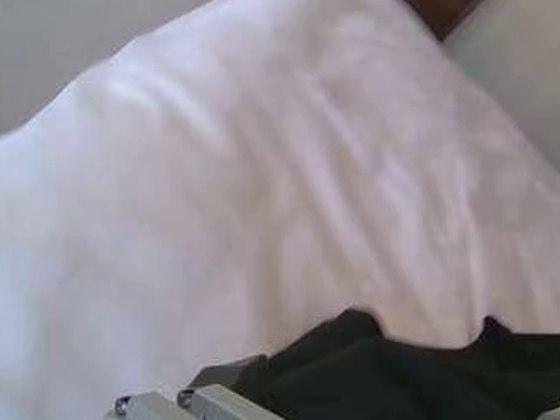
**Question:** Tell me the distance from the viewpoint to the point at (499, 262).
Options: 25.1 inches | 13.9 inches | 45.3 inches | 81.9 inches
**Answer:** 25.1 inches

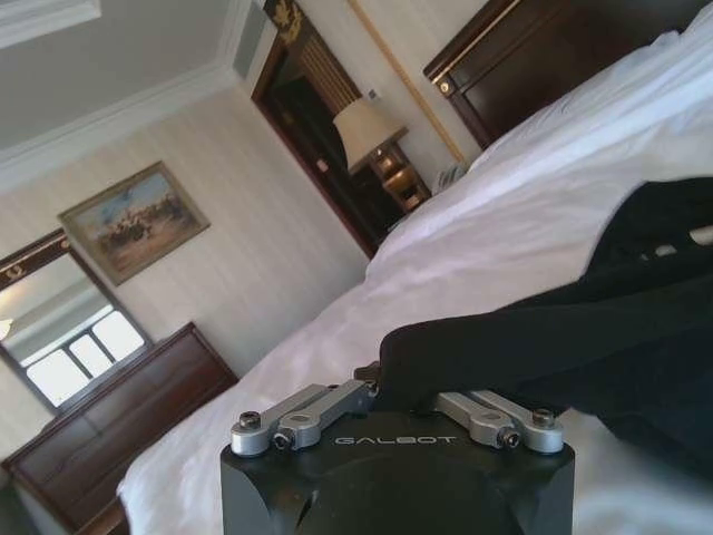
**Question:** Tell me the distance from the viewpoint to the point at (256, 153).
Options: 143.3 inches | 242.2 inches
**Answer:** 143.3 inches

